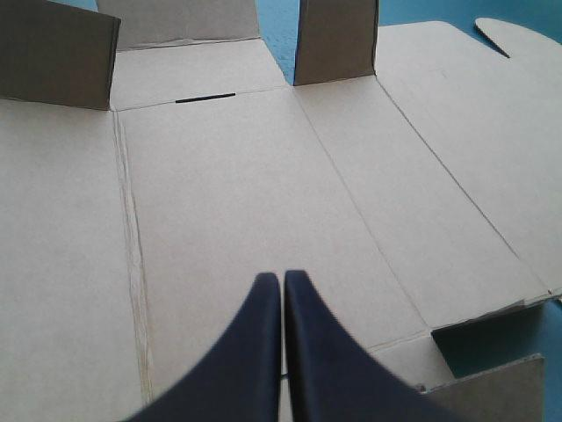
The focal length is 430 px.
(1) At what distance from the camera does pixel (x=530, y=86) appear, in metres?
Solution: 0.495 m
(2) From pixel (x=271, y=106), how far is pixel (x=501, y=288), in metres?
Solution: 0.261 m
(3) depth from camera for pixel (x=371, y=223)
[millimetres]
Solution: 348 mm
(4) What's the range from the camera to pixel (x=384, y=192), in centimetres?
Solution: 37.1 cm
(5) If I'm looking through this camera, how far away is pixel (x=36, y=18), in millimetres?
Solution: 365 mm
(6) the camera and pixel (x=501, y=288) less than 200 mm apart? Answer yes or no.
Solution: no
